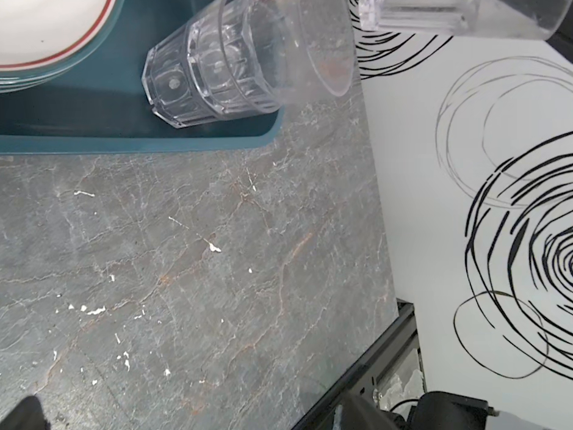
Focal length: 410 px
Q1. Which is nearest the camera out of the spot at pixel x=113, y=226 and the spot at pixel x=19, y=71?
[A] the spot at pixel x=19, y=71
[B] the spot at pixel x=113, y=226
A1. [A] the spot at pixel x=19, y=71

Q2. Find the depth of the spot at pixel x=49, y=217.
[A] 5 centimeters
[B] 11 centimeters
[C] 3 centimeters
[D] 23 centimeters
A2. [D] 23 centimeters

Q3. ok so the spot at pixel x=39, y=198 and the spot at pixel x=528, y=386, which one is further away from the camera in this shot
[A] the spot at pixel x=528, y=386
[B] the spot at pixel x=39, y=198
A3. [A] the spot at pixel x=528, y=386

